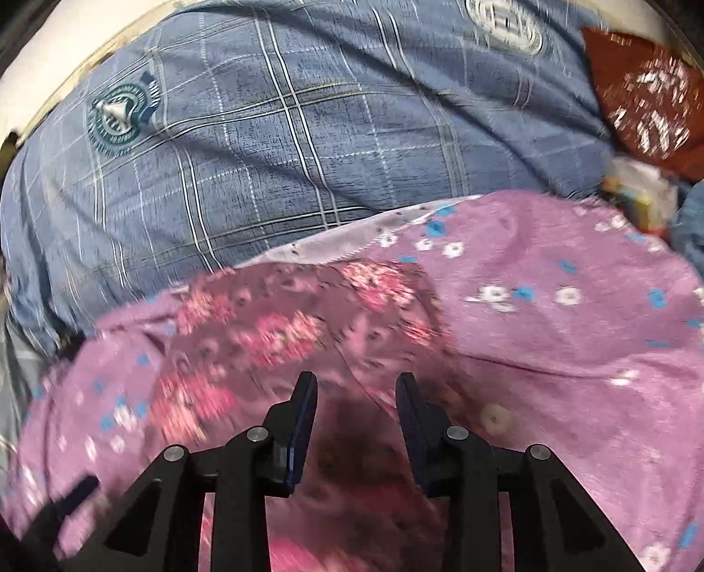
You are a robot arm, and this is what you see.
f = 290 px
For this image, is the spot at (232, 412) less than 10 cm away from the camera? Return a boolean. False
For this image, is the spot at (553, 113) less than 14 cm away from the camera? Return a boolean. False
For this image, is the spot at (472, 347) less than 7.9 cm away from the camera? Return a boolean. False
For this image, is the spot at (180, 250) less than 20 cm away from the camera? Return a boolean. False
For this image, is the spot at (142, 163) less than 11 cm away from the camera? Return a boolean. False
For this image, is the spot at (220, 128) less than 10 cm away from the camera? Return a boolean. False
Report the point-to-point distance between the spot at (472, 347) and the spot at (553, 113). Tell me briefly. The distance is about 34.1 cm.
